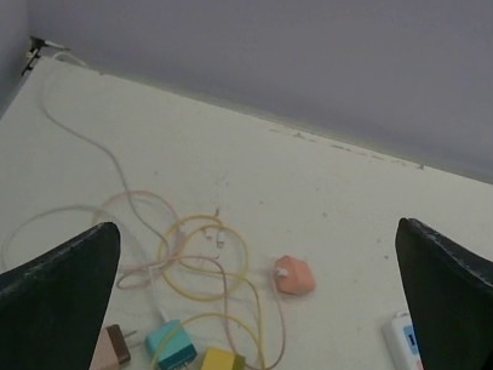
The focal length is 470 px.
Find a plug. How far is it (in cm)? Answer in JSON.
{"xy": [178, 351], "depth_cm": 48.9}
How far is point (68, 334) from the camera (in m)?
0.111
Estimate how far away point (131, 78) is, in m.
0.763
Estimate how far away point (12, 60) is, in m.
0.705
